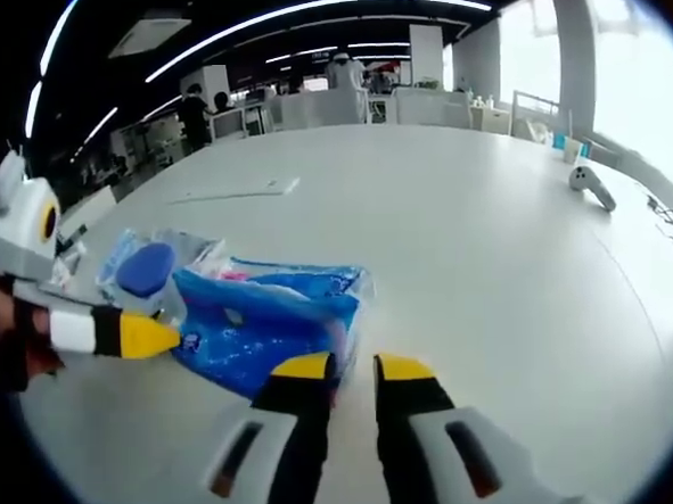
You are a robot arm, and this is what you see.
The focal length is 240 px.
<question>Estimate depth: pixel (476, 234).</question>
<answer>20.9 cm</answer>
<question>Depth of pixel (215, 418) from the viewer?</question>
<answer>10.3 cm</answer>
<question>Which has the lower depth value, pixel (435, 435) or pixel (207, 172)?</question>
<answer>Pixel (435, 435)</answer>
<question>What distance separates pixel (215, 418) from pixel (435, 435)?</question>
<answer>12.5 cm</answer>
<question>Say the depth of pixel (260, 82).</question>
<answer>279.4 cm</answer>
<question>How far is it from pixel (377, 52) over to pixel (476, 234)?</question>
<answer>588.2 cm</answer>
